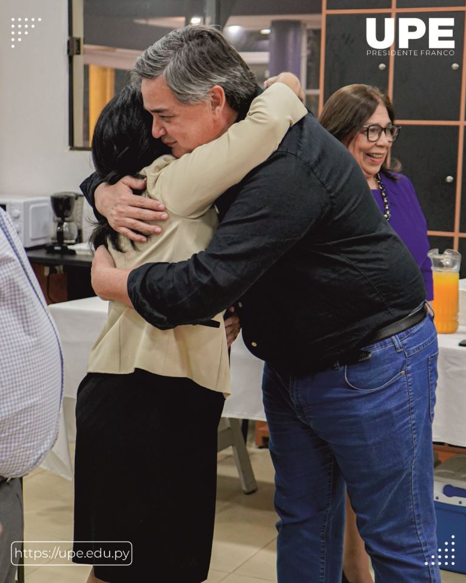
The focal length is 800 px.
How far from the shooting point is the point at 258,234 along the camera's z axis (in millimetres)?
1377

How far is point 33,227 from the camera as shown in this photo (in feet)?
13.8

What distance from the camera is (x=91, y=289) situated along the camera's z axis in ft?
14.2

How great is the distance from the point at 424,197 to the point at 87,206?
1.77 m

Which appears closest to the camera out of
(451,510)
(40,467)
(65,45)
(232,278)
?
(232,278)

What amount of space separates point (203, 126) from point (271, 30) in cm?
526

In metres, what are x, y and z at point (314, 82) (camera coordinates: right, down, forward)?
(0.68, -1.75, 6.71)

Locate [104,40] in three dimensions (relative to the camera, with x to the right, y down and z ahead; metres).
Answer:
(-1.14, -2.23, 7.14)

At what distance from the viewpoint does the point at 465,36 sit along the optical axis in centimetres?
353

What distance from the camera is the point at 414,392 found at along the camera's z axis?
5.16 ft

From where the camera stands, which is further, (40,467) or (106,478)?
(40,467)

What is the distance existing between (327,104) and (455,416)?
39.5 inches

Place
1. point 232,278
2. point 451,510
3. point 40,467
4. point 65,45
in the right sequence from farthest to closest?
point 65,45, point 40,467, point 451,510, point 232,278

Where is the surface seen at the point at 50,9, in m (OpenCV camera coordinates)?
(-1.01, -1.55, 4.41)

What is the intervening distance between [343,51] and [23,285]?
2.98 metres

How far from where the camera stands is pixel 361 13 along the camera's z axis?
12.1 ft

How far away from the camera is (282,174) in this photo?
1.39 meters

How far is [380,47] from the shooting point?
145 inches

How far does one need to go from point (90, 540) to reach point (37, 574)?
3.52 ft

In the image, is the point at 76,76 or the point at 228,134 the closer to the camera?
the point at 228,134

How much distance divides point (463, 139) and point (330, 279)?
2376 millimetres

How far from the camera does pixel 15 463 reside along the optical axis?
1.13m

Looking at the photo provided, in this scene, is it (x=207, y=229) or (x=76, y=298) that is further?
(x=76, y=298)
